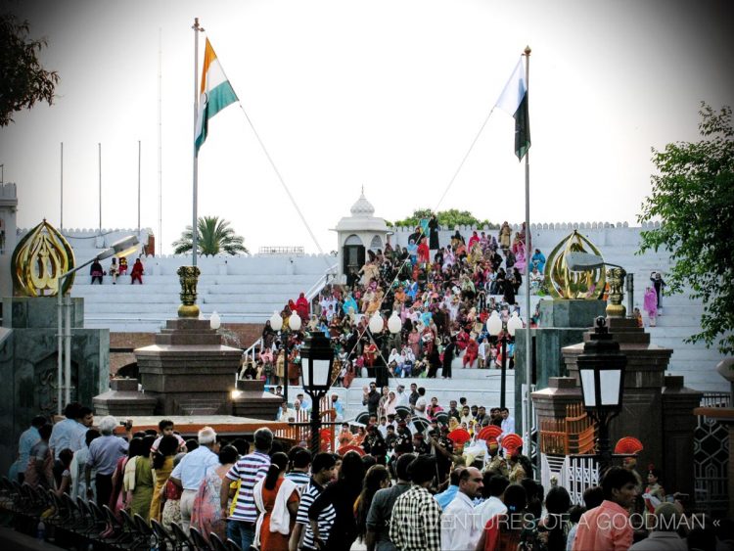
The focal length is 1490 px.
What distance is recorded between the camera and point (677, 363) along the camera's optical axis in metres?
37.3

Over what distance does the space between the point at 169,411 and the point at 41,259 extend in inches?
183

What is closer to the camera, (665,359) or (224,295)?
(665,359)

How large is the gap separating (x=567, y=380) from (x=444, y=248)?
26589 millimetres

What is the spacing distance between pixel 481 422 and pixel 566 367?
197 inches

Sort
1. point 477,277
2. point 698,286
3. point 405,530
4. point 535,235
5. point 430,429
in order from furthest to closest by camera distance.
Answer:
point 535,235
point 477,277
point 698,286
point 430,429
point 405,530

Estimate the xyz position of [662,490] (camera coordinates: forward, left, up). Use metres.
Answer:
(15.23, -3.02, -2.20)

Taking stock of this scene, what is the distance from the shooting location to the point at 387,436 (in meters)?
23.2

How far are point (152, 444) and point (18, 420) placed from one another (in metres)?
8.69

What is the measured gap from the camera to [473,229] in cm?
4866

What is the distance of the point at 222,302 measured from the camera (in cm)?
4978

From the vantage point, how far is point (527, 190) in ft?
74.1

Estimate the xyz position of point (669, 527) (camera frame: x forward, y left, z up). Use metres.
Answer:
(9.14, -1.86, -1.54)

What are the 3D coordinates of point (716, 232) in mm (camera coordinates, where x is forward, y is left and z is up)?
(31938, -7509, 924)

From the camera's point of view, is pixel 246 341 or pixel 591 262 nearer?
pixel 591 262

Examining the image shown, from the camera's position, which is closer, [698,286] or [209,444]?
[209,444]

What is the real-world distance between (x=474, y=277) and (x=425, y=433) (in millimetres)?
19721

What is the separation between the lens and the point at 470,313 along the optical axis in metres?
37.7

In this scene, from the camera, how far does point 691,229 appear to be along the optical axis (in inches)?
1302

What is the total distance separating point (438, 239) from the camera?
48750 millimetres

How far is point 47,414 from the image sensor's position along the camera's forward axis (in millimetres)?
22844

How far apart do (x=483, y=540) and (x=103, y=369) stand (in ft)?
47.5

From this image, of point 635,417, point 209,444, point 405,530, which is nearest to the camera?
point 405,530
